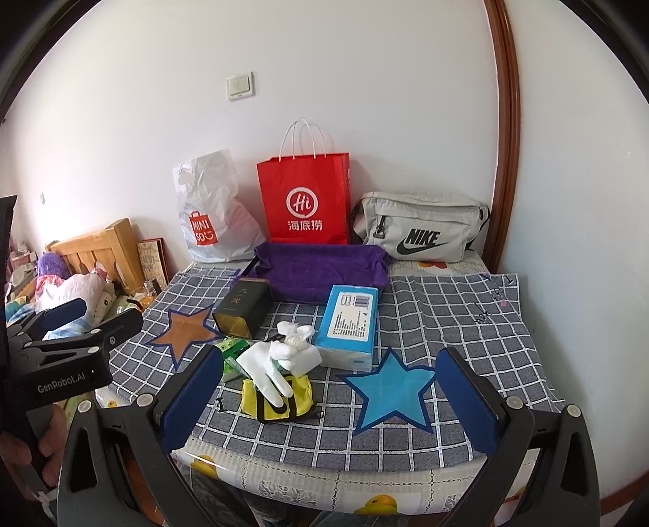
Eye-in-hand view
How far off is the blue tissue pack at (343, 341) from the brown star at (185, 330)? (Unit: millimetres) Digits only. 353
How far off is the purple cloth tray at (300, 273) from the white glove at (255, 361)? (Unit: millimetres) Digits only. 316
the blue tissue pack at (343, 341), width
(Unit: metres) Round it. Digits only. 0.09
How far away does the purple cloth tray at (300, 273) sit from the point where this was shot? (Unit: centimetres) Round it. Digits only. 64
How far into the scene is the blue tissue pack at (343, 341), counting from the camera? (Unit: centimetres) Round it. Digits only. 38
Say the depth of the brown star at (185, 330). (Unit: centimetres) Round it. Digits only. 48
